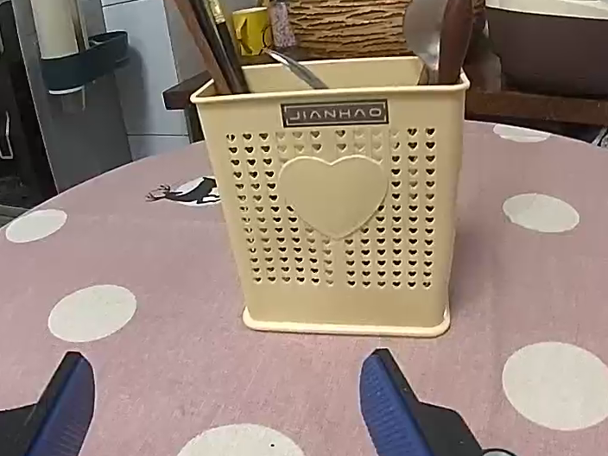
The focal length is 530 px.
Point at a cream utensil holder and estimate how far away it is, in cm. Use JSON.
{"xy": [338, 186], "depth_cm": 27.1}
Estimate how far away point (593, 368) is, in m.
0.246
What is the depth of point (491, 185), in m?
0.456
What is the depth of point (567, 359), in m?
0.257
